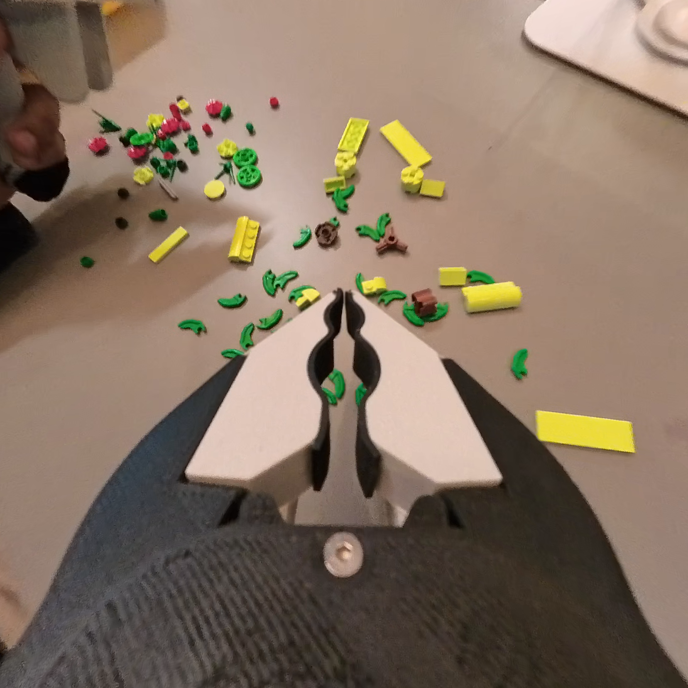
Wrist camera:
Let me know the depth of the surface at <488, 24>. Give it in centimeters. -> About 28.0 cm.
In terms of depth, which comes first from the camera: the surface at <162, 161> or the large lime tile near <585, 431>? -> The large lime tile near <585, 431>.
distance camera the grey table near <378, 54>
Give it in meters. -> About 0.281 m.
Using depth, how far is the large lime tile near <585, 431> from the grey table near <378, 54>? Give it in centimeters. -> About 33.6 cm.
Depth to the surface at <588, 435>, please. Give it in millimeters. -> About 185 mm.
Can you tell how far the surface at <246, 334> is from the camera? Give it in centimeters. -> About 21.6 cm.
